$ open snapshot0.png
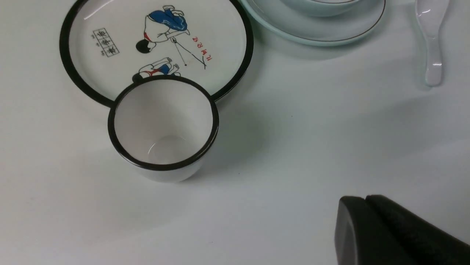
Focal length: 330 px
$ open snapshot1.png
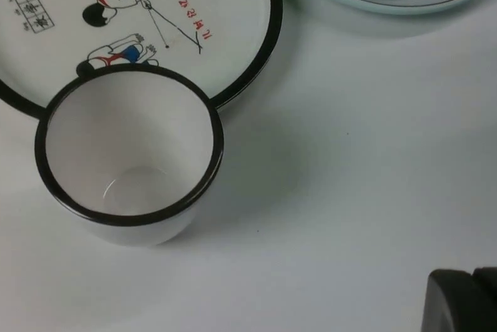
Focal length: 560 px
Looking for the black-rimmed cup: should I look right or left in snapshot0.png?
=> Left.
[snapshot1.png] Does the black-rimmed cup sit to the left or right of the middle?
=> Left.
